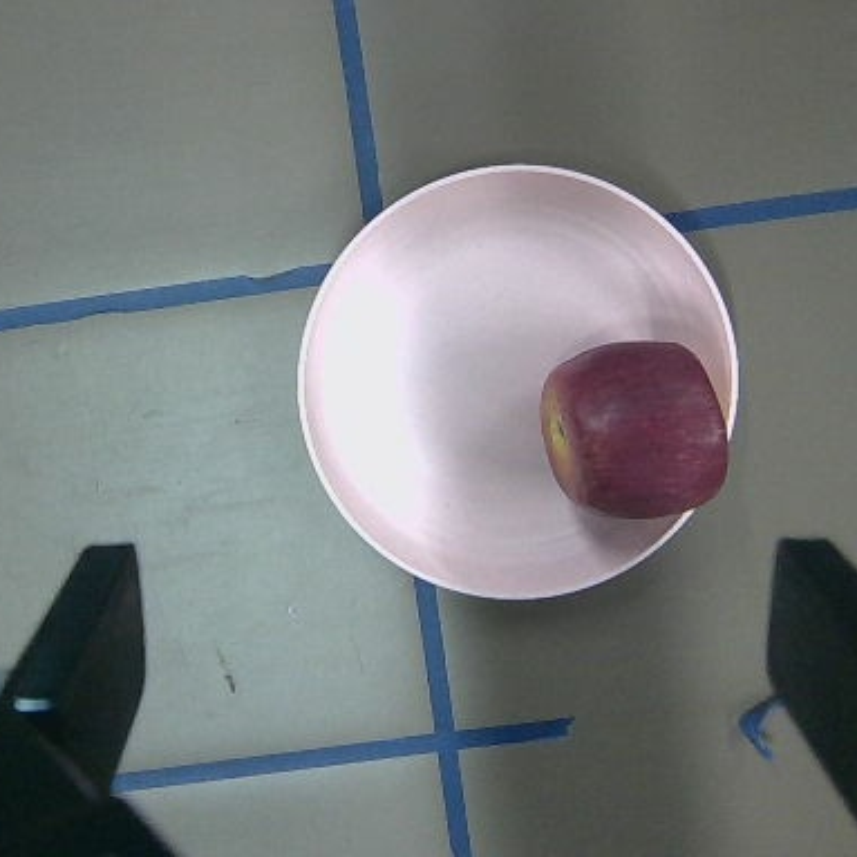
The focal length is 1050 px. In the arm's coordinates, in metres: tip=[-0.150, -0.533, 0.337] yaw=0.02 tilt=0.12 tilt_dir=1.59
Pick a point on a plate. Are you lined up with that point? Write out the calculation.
Plate: pixel (428, 388)
Where the gripper would land: (421, 334)
Offset right in the image: about 0.003 m
Offset up in the image: about -0.025 m
Image right, in the arm's axes = (cos(yaw), sin(yaw)) = (cos(0.02), sin(0.02)) = (1.000, 0.020)
Image up, in the arm's axes = (-sin(yaw), cos(yaw)) = (-0.020, 1.000)
Move = offset right * image right + offset up * image up = 0.003 * (1.000, 0.020) + (-0.025) * (-0.020, 1.000) = (0.004, -0.025) m
New position = tip + move = (-0.150, -0.533) + (0.004, -0.025) = (-0.146, -0.558) m
Length of the move = sqrt(0.004^2 + (-0.025)^2) = 0.025 m
Lined up (within 0.02 m)? 0.025 >= 0.02, so no
